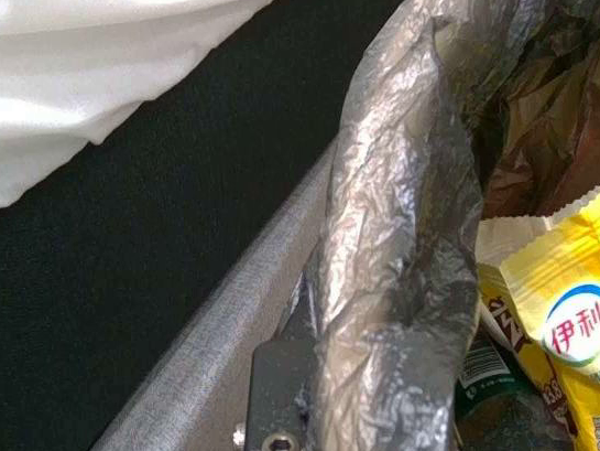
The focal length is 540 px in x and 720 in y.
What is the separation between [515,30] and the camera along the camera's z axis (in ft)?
0.478

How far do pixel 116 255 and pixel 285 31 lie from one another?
8.75 inches

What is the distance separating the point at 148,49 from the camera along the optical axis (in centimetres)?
34.7

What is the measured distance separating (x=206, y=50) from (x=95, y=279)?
0.485 ft

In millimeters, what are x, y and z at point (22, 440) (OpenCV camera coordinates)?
(-184, 106, 342)

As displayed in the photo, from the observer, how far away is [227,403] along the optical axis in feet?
1.728

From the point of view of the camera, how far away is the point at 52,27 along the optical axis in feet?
0.910

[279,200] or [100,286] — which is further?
[279,200]

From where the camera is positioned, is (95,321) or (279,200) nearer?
(95,321)

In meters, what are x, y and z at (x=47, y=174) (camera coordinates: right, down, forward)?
(-0.146, -0.022, 0.309)

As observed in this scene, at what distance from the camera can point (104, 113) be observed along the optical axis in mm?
321

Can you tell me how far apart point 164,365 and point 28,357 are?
0.154 m

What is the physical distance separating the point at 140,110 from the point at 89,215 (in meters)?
0.063

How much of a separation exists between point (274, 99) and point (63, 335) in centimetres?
25.7

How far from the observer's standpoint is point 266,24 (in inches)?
18.49

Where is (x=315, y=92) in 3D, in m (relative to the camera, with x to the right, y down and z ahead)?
(0.015, -0.106, 0.587)

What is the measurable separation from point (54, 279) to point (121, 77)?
0.104 metres

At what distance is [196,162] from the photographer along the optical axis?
0.435m

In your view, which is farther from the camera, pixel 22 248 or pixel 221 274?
pixel 221 274

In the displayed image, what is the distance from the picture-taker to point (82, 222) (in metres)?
0.341

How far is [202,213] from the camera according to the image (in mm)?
462
